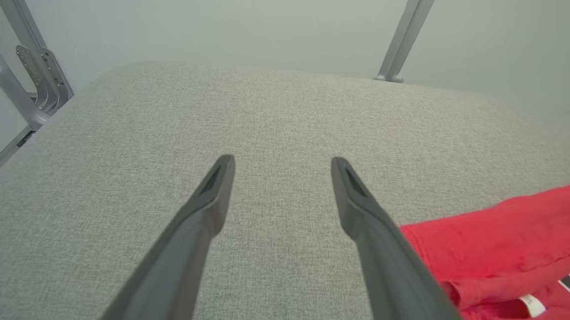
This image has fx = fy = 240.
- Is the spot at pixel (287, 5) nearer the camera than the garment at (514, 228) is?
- no
